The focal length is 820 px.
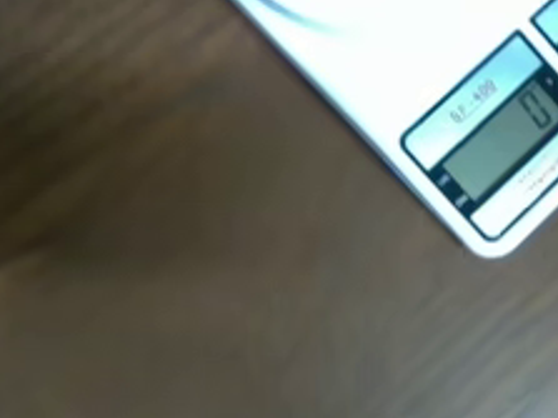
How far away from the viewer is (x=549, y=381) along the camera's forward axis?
313 mm

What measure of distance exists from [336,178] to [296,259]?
37 millimetres

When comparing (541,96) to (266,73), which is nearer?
(541,96)

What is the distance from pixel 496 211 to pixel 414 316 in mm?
54

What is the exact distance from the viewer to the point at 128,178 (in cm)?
34.5

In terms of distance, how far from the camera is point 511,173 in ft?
1.027

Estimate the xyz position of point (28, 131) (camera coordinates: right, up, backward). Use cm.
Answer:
(-10.1, 3.1, -35.2)

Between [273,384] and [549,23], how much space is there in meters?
0.181

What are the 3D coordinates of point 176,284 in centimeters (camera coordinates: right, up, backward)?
(-4.0, -3.1, -33.5)

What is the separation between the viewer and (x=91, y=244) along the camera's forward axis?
0.341m

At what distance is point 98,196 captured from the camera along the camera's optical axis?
0.344 m

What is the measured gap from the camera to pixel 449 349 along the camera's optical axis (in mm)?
319

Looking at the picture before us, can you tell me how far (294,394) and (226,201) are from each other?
0.083m

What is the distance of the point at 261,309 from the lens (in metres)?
0.329

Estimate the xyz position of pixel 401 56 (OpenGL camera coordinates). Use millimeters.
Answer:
(49, 59, -319)

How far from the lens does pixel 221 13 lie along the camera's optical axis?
0.355 meters

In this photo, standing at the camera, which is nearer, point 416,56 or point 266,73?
point 416,56

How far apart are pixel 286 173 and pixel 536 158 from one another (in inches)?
3.99

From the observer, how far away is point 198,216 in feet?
1.112
